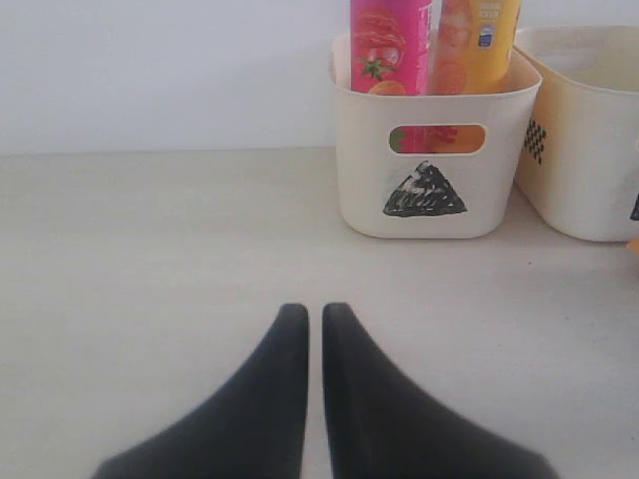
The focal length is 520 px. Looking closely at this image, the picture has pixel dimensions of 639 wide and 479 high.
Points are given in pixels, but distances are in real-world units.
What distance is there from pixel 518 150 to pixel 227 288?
0.912 ft

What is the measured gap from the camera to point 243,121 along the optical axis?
2.202 ft

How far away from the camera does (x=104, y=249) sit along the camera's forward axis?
1.617 feet

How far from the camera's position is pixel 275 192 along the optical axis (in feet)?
1.92

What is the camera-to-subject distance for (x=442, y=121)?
405 mm

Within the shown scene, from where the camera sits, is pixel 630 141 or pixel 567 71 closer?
pixel 630 141

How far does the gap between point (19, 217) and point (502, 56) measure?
506 millimetres

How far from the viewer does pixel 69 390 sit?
1.150 feet

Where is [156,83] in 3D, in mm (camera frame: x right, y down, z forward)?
(-204, -195, 642)

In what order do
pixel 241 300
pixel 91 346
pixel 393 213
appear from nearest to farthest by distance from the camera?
pixel 91 346, pixel 241 300, pixel 393 213

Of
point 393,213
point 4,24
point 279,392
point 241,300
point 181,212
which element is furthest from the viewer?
point 4,24

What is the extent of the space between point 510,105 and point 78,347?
37.4 cm

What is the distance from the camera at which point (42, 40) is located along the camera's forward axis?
612mm

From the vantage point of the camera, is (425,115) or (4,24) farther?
(4,24)

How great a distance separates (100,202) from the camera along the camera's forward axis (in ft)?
1.89

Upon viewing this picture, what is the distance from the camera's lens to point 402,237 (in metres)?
0.49

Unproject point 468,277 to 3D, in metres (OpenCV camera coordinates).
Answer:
(0.126, 0.032, 0.442)

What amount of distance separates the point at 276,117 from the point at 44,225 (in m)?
0.30

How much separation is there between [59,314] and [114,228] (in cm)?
13.2

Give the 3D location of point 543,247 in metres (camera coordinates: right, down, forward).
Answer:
(0.206, 0.007, 0.479)

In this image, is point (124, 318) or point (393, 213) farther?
point (393, 213)

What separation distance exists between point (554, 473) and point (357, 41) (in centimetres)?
33.2

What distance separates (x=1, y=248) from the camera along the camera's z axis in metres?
0.50
